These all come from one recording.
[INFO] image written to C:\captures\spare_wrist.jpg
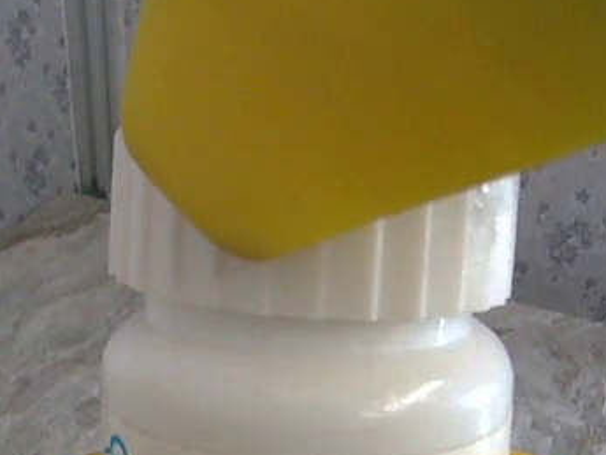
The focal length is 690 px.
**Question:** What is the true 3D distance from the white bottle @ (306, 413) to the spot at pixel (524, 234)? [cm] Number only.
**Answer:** 63

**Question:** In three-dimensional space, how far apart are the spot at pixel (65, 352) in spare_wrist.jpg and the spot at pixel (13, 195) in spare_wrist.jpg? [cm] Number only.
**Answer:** 21

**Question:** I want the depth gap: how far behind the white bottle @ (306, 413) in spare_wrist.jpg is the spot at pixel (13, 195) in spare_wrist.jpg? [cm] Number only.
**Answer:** 58

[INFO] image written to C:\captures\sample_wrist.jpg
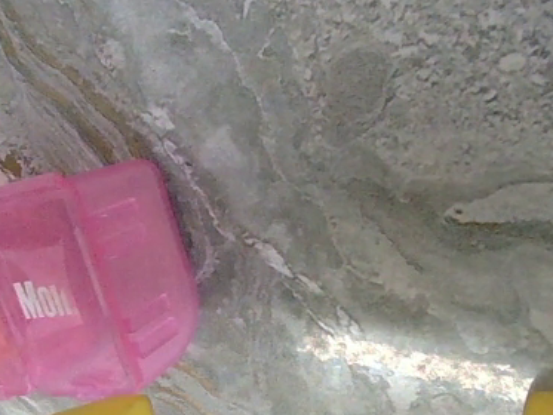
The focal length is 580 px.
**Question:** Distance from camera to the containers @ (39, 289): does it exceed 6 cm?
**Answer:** yes

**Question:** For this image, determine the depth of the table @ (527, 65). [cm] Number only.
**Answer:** 8

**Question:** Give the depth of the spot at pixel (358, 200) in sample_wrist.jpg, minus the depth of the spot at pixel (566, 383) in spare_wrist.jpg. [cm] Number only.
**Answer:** -42

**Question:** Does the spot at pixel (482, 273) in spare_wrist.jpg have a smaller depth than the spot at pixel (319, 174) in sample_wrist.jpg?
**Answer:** yes

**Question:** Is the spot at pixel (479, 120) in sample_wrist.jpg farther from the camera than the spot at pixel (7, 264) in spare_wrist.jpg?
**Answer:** no

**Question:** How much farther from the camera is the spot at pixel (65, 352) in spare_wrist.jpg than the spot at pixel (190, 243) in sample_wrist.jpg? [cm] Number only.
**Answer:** 38

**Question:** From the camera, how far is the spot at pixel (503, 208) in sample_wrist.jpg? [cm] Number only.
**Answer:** 8

